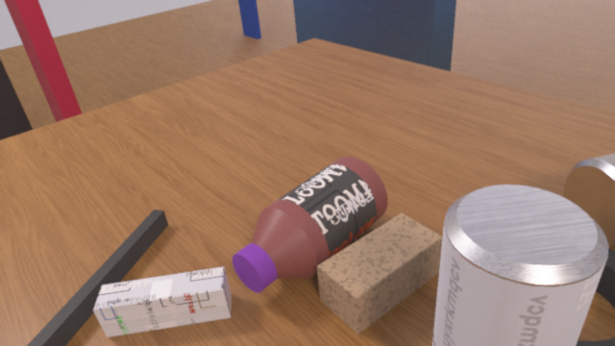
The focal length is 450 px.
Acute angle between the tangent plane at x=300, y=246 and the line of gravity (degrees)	26 deg
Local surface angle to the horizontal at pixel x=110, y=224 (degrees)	0 deg
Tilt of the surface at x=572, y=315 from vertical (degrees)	0 deg
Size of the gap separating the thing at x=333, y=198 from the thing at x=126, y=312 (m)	0.006 m
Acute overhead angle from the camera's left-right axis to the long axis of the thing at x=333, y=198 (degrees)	47 deg
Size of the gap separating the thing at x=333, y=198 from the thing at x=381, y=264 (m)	0.006 m
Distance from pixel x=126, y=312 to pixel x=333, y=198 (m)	0.155 m
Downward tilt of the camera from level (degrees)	32 deg
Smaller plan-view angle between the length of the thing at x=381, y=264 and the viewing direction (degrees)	55 deg
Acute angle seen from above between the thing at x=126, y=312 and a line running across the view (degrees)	7 deg
